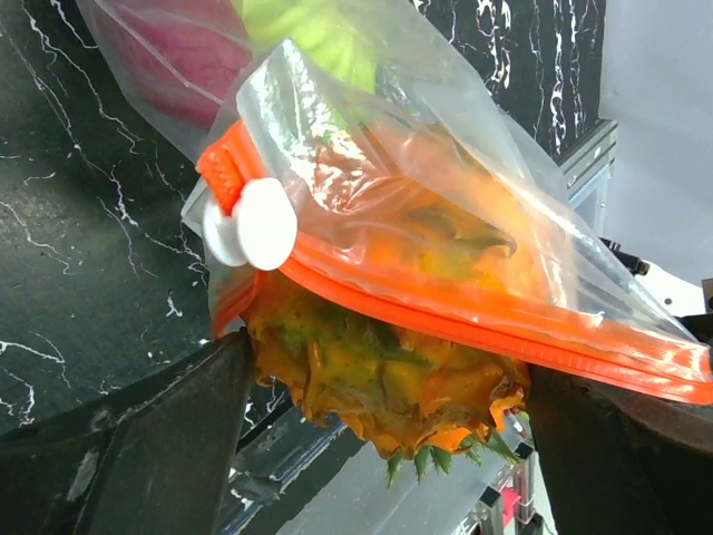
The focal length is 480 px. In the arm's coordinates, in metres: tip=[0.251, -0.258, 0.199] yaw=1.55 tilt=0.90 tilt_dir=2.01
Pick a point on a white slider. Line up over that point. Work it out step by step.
White slider: at (251, 234)
Spot straight below the gripper: (133, 194)
Gap right in the picture ~ -0.045 m (as if seen from straight overhead; perspective puts the point's pixel right of the landing spot)
Gap up in the picture ~ 0.053 m (as if seen from straight overhead; perspective puts the point's pixel below the landing spot)
Picture right, in the arm's axes = (cos(yaw), sin(yaw)) = (cos(1.55), sin(1.55)) = (0.021, 1.000)
Picture up, in the arm's axes = (-sin(yaw), cos(yaw)) = (-1.000, 0.021)
Move = gap right * picture right + gap up * picture up = -0.045 * (0.021, 1.000) + 0.053 * (-1.000, 0.021) = (-0.054, -0.044) m
New position = tip + move = (0.251, -0.258) + (-0.054, -0.044) = (0.197, -0.302) m
Length of the move = sqrt((-0.054)**2 + (-0.044)**2) = 0.070 m
Lined up to begin with (within 0.02 m)? 0.070 >= 0.02, so no
